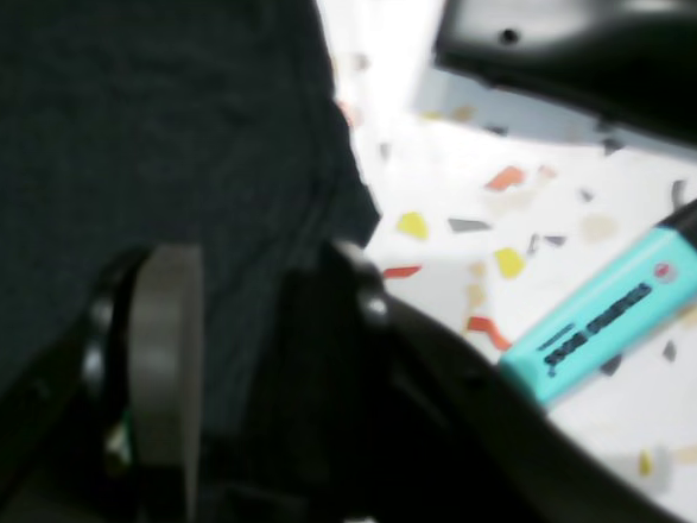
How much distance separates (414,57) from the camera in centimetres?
26.0

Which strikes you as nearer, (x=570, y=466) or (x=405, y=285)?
(x=570, y=466)

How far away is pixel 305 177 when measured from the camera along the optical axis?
0.245 m

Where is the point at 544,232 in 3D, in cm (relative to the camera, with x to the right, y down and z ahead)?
(6.9, -1.0, 24.9)

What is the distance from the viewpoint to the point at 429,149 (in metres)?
0.253

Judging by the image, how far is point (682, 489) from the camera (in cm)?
23.0

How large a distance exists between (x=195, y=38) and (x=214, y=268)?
92 mm

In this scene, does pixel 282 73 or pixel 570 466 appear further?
pixel 282 73

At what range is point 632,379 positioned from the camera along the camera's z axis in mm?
240

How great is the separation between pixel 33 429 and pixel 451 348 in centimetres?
5.4

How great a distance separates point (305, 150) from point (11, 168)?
113mm

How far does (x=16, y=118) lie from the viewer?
9.53 inches

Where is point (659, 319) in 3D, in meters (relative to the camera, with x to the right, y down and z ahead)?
(0.101, 0.020, 0.232)

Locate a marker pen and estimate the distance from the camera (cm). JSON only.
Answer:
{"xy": [632, 294], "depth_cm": 23.3}

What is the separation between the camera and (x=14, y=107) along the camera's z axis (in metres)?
0.243

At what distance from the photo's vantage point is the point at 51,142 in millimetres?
241

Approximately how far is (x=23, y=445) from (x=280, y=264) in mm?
173
